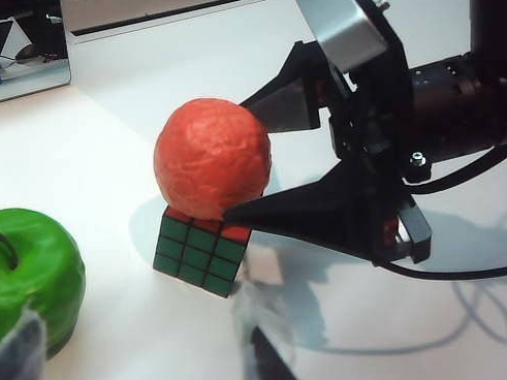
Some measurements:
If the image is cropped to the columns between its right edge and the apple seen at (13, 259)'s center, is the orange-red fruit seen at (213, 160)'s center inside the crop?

Yes

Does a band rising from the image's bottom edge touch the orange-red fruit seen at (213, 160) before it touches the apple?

No

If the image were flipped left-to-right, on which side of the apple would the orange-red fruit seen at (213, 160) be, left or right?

Left

